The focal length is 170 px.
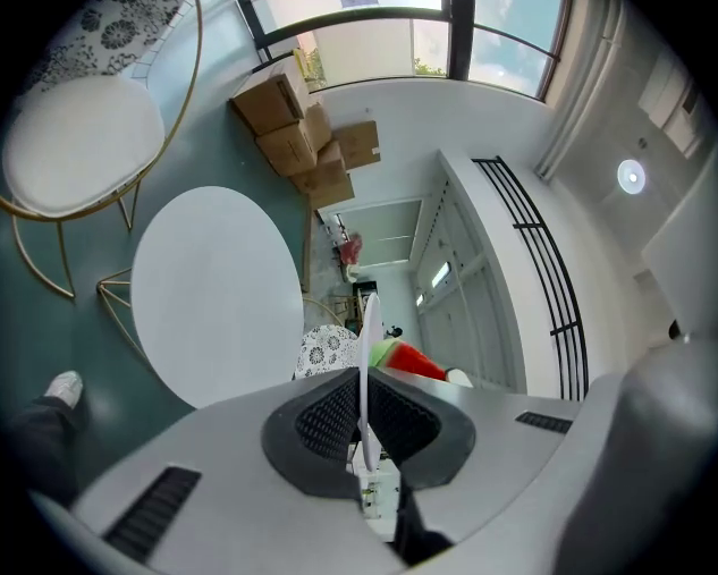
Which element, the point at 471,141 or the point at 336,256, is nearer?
the point at 471,141

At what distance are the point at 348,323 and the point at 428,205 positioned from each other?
3.731m

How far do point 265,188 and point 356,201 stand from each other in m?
2.277

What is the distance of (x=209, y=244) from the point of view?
0.260 m

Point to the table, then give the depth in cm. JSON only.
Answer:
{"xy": [217, 293], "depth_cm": 27.7}

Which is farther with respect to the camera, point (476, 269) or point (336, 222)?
point (336, 222)

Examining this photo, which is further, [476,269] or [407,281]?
[407,281]

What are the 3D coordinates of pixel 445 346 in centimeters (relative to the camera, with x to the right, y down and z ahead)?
(232.8, 160.5, 423.2)

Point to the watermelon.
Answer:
[412, 361]

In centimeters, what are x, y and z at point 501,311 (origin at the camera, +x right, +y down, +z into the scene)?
(195.3, 33.2, 194.0)

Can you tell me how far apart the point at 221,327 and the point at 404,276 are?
243.20 inches

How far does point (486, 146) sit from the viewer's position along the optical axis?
6.748ft

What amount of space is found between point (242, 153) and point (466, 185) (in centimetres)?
266.0

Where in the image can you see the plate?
(366,331)

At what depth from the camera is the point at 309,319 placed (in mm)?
2714

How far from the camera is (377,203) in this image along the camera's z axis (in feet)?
11.290

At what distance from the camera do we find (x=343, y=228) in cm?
412.1

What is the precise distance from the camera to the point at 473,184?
76.36 inches

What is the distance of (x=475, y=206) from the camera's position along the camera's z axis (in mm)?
1832

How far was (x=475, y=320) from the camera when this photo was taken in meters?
2.653
